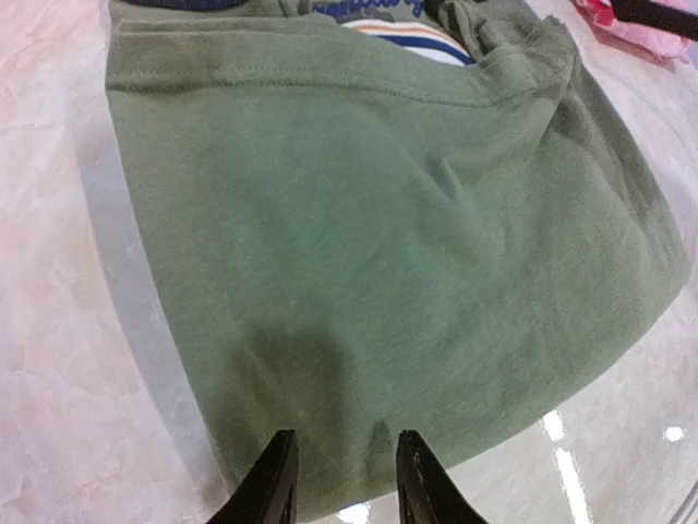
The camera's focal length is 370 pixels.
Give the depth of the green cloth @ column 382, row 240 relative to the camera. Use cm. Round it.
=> I'd say 14 centimetres.
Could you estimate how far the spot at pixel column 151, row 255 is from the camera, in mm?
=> The camera is 113 millimetres from the spot at pixel column 151, row 255.
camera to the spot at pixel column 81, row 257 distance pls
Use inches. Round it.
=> The depth is 5 inches.
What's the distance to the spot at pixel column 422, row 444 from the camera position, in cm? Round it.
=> Close to 8 centimetres.
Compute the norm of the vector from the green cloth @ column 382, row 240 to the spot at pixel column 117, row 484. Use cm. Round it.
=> About 15 centimetres.
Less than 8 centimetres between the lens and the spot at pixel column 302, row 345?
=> no
